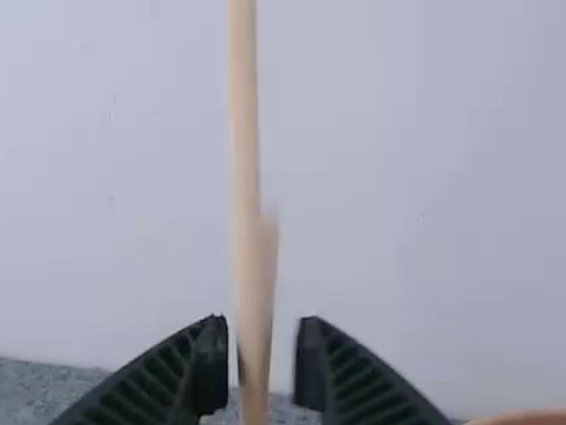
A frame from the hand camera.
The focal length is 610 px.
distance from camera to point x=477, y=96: 322 mm.
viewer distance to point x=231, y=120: 346 mm.
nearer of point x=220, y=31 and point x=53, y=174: Point x=220, y=31.
